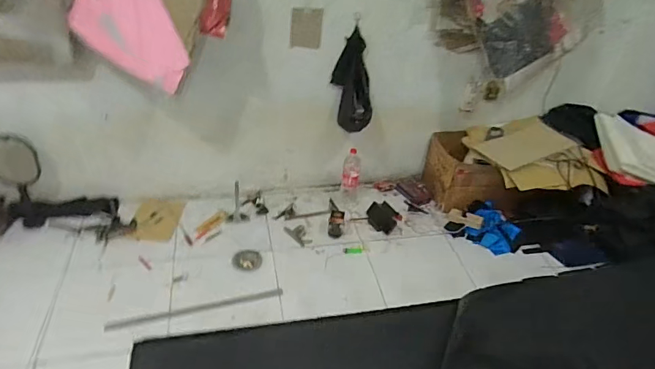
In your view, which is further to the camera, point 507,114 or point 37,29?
point 507,114

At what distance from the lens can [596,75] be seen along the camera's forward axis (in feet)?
6.838

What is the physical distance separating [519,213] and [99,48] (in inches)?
74.32

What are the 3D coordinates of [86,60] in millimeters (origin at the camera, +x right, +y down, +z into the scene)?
(-858, -442, 1580)

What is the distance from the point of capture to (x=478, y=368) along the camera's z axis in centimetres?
128.8

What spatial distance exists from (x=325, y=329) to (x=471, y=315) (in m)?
0.511

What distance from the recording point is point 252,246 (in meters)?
1.851

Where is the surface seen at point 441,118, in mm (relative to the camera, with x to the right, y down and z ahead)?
(534, -308, 2077)

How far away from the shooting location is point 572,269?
5.750 ft

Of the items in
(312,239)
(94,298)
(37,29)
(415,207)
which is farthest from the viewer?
(415,207)

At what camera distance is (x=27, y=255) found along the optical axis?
1.729 m

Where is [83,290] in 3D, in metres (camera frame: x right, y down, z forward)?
(-0.889, 0.385, 1.617)

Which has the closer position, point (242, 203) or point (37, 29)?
point (37, 29)

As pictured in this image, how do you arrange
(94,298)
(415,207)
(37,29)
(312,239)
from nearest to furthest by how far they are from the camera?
(37,29) < (94,298) < (312,239) < (415,207)

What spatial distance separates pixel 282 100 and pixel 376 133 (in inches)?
17.79

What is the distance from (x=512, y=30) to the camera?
159.8cm

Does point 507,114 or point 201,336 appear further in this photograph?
point 507,114

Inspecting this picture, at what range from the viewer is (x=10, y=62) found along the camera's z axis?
5.013 ft

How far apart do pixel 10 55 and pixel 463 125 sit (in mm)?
1841

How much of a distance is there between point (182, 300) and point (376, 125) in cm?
109.0

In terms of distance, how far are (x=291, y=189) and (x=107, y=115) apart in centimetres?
84.6

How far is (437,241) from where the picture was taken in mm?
1972

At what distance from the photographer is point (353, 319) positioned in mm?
1643
